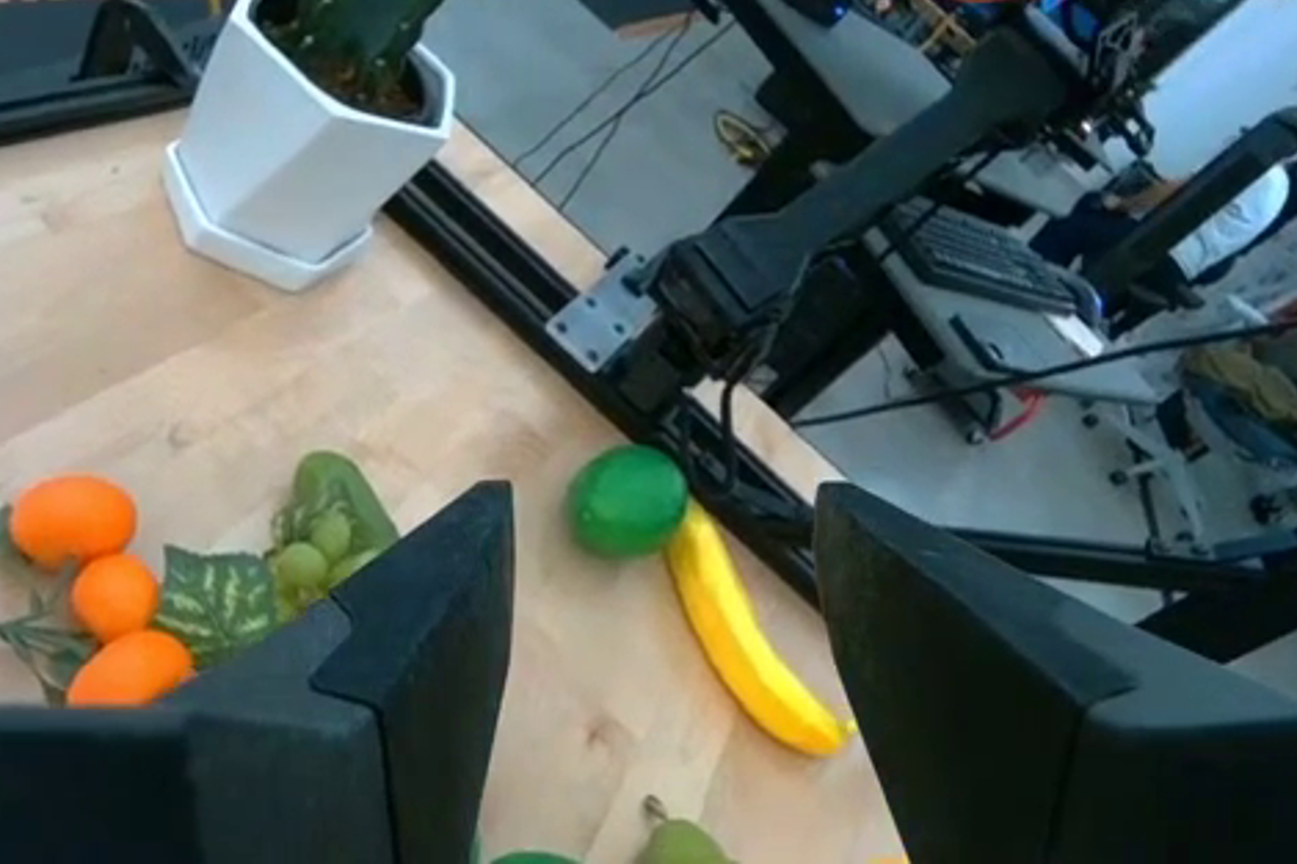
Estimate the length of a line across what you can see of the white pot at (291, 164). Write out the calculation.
True span ≈ 11.7 cm
Opposite edges: (202, 86), (396, 192)
Apparent span = √((396 − 202)² + (192 − 86)²) = 221 px
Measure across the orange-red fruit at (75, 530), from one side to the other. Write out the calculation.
True span ≈ 3.5 cm
Opposite edges: (60, 476), (84, 561)
Apparent span = √((84 − 60)² + (561 − 476)²) = 88 px
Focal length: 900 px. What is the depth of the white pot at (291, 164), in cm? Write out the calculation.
Distance = focal length × true span / apparent span = 900 × 11.7 / 221 = 47.6 cm
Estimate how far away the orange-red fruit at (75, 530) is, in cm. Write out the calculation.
Distance = focal length × true span / apparent span = 900 × 3.5 / 88 = 35.8 cm
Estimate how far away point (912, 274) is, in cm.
105.8
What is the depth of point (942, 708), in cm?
7.5
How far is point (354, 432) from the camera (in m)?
0.513
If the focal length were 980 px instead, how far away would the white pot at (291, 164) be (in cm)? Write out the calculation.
Distance = focal length × true span / apparent span = 980 × 11.7 / 221 = 51.9 cm
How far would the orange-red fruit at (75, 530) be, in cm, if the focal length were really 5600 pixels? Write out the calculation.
Distance = focal length × true span / apparent span = 5600 × 3.5 / 88 = 222.7 cm
